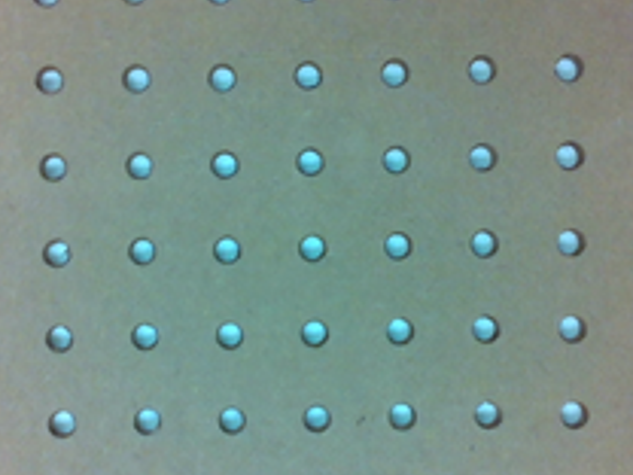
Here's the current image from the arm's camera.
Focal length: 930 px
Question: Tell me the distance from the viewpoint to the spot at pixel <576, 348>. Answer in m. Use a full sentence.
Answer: The spot at pixel <576, 348> is at a depth of 0.275 m.

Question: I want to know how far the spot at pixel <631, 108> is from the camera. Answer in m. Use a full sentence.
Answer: The distance from the camera to the spot at pixel <631, 108> is 0.277 m.

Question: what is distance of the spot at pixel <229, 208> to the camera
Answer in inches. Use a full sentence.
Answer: The camera sees the spot at pixel <229, 208> at a depth of 10.8 in.

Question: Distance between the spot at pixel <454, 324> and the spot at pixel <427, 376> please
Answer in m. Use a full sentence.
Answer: Taking depth into account, the spot at pixel <454, 324> and the spot at pixel <427, 376> are 0.017 m apart.

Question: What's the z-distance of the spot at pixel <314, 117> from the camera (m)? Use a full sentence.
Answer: Seen from the camera, the spot at pixel <314, 117> lies at a depth of 0.275 m.

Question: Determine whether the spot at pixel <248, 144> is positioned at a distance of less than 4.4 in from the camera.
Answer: Nope

